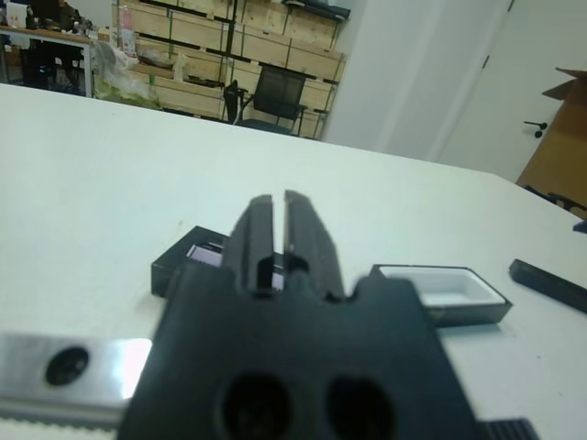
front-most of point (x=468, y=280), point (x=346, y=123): point (x=468, y=280)
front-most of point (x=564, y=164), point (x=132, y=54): point (x=564, y=164)
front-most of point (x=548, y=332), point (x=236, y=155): point (x=548, y=332)
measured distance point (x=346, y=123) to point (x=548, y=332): 2.64 m
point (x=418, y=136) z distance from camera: 2.68 m
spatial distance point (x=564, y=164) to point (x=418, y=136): 1.37 m
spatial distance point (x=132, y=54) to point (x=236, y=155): 2.63 m
